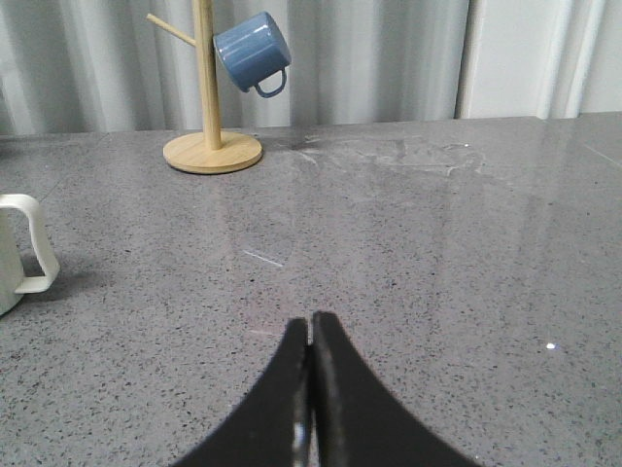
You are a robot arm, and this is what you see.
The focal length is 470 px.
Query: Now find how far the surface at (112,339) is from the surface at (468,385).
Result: approx. 22.9 cm
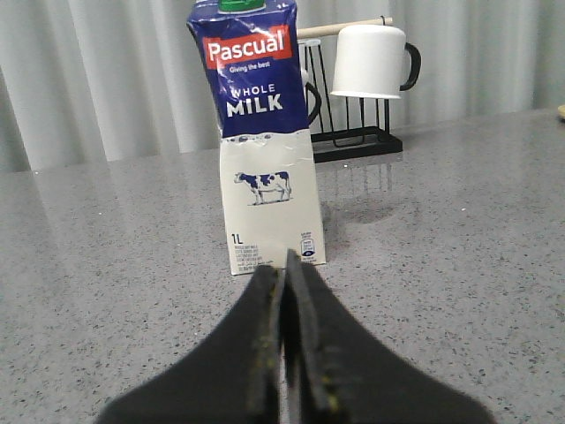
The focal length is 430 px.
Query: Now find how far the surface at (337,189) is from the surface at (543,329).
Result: approx. 28.1 cm
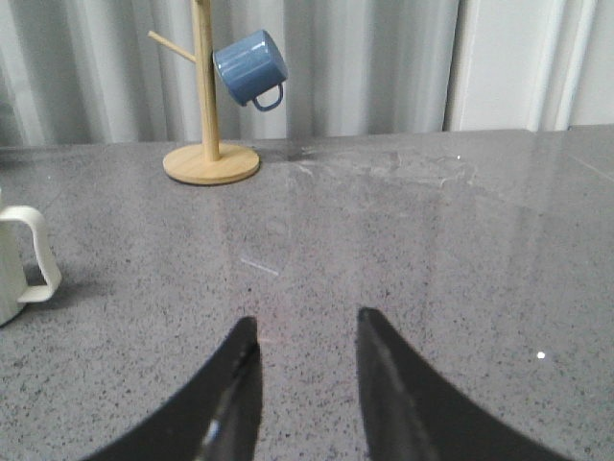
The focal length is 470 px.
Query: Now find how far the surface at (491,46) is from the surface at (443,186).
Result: approx. 29.6 cm
